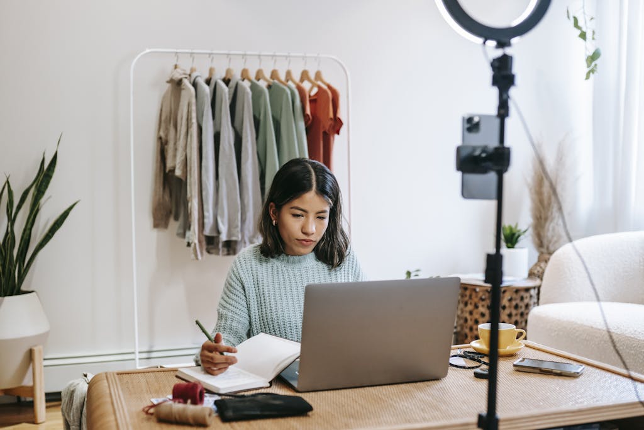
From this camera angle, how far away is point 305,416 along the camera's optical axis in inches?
47.2

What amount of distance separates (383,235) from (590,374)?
224cm

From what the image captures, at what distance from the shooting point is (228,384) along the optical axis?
1.35 meters

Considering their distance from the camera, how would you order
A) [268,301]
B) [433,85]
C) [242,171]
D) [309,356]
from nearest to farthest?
1. [309,356]
2. [268,301]
3. [242,171]
4. [433,85]

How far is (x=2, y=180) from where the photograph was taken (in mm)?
3049

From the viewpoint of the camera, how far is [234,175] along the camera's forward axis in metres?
3.04

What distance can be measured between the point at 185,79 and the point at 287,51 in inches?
24.9

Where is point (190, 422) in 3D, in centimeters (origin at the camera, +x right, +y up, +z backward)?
(-23, -36, -115)

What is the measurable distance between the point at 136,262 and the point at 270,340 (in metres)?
1.90

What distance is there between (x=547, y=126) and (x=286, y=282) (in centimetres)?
274

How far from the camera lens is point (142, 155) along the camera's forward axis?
10.6 ft

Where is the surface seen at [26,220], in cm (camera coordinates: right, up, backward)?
(-140, -2, -308)

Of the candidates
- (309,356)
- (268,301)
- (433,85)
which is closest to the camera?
(309,356)

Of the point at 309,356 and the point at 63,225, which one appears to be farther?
the point at 63,225

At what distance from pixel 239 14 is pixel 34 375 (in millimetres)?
1981

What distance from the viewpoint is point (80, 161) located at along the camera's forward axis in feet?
10.3

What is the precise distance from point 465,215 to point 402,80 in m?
0.88

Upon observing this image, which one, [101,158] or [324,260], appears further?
[101,158]

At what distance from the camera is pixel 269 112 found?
308 centimetres

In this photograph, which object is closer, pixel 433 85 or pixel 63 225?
pixel 63 225

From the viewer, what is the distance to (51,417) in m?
2.83

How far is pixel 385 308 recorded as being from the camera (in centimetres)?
132

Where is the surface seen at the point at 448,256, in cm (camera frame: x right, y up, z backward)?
(74, -24, -385)
